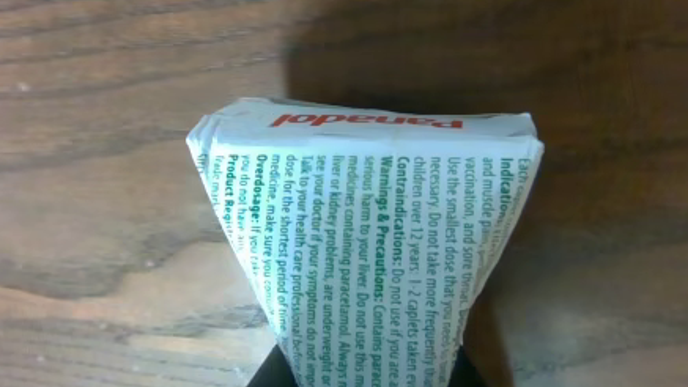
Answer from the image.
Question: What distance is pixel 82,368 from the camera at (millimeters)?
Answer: It's roughly 158 millimeters from the lens.

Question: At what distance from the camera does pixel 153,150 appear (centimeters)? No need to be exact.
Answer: It's about 12 centimeters away.

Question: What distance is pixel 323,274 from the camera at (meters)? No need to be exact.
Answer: Depth: 0.07 meters.

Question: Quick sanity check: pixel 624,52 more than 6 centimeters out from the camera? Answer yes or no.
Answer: Yes.

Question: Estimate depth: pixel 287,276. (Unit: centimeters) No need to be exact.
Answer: Estimated at 7 centimeters.

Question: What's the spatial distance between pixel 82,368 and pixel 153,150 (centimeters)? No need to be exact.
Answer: Close to 8 centimeters.

